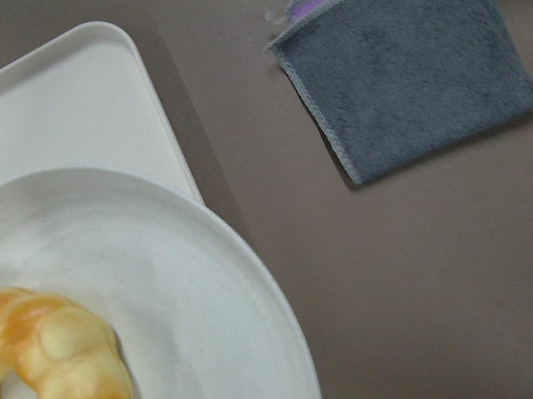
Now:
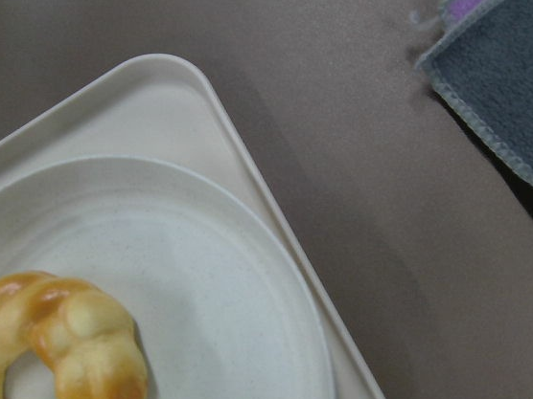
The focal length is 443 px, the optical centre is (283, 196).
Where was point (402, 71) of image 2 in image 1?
[265, 50]
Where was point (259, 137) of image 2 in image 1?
[168, 87]
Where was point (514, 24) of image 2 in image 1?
[332, 26]
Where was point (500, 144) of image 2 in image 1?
[314, 106]
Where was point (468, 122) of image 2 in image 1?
[298, 90]
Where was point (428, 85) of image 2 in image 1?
[277, 62]
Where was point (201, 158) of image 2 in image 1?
[128, 98]
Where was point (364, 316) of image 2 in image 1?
[224, 209]
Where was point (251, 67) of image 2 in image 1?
[167, 36]
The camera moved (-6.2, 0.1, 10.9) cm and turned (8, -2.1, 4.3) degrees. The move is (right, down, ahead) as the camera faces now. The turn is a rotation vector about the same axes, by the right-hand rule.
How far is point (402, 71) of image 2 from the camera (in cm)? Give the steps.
In image 1: (265, 50)
Lens distortion: small
With the camera's turn undone = (265, 50) rotated by (-8, 2.1, -4.3) degrees = (273, 117)
Disparity in x = 273 − 402 = -129 px
Pixels from centre = 273 − 283 = -10 px
Depth = (focal length × move right − pixels from centre × move ahead) ÷ disparity = (443 × (-6.2) − (-10) × 10.9) ÷ (-129) = (-2746.6 − (-109)) ÷ (-129) = -2637.6 ÷ (-129) = 20.4 cm
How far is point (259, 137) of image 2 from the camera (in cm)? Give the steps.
In image 1: (168, 87)
Lens distortion: small
With the camera's turn undone = (168, 87) rotated by (-8, 2.1, -4.3) degrees = (182, 159)
Disparity in x = 182 − 259 = -77 px
Pixels from centre = 182 − 283 = -101 px
Depth = (focal length × move right − pixels from centre × move ahead) ÷ disparity = (443 × (-6.2) − (-101) × 10.9) ÷ (-77) = (-2746.6 − (-1100.9)) ÷ (-77) = -1645.7 ÷ (-77) = 21.4 cm
